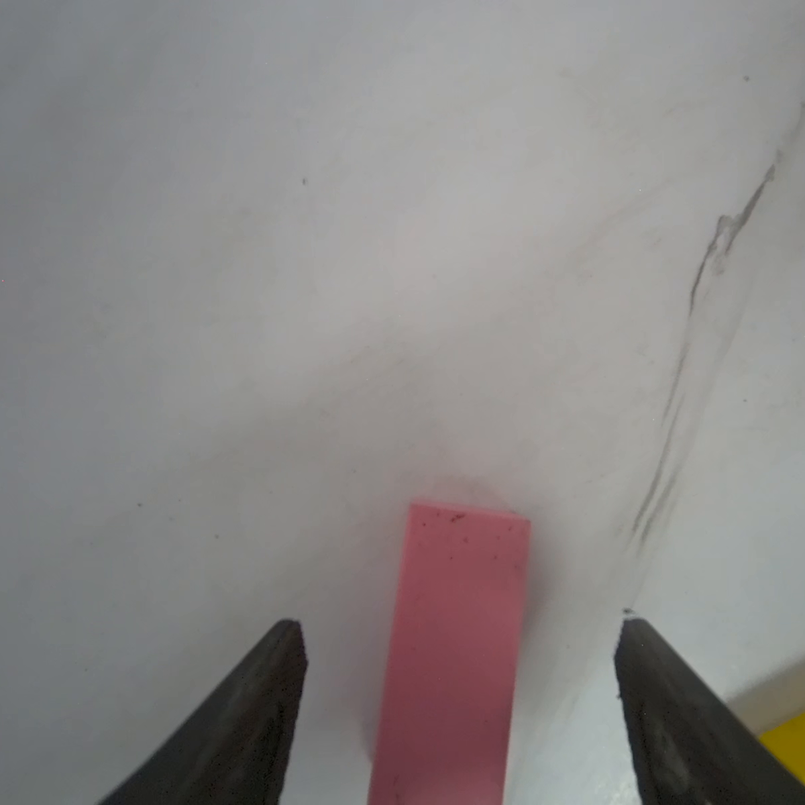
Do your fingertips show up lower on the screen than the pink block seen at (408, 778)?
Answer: no
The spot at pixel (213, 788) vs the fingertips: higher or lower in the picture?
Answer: lower
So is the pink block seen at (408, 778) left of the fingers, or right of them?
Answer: left
